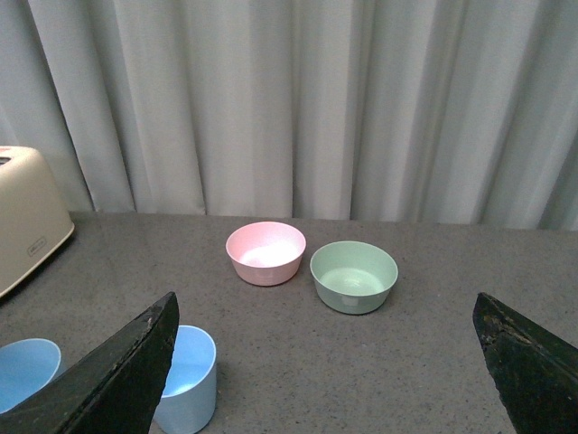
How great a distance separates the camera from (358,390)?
38.5 centimetres

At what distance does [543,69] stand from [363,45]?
290mm

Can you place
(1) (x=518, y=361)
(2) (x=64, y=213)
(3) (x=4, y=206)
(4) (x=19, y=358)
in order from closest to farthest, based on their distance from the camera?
(1) (x=518, y=361) < (4) (x=19, y=358) < (3) (x=4, y=206) < (2) (x=64, y=213)

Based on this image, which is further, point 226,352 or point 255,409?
point 226,352

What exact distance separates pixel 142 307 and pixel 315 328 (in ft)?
0.784

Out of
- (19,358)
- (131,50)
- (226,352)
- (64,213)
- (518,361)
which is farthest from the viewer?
(64,213)

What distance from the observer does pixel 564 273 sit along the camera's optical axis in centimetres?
55.6

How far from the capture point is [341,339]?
0.444 meters

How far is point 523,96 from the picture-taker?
593 mm

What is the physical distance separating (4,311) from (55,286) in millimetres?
67

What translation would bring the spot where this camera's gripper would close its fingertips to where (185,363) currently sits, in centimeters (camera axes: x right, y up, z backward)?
(-11.7, -12.7, -27.5)

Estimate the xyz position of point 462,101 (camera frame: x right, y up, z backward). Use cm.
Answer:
(29.7, 20.5, -61.2)

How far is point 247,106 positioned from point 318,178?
0.606 feet

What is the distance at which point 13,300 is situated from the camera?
19.95 inches

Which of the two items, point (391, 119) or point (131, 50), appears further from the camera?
point (391, 119)

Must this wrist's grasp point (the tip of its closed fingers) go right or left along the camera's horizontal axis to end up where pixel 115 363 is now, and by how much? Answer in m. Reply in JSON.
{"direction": "left", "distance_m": 0.042}

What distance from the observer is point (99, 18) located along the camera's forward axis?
552mm

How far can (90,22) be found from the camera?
0.551 meters

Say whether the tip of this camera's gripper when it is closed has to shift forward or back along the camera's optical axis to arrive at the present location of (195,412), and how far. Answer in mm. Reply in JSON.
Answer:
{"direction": "forward", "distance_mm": 221}

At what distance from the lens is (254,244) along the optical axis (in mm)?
597

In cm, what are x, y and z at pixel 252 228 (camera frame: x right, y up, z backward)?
(-6.1, -1.1, -59.4)

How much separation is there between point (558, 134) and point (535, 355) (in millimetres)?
664

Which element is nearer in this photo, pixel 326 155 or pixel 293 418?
pixel 293 418

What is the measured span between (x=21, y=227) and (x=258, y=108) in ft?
1.303

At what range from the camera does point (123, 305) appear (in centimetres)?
49.8

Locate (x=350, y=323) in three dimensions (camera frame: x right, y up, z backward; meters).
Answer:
(0.080, -0.132, -0.467)

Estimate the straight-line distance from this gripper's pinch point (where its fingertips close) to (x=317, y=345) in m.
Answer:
0.360
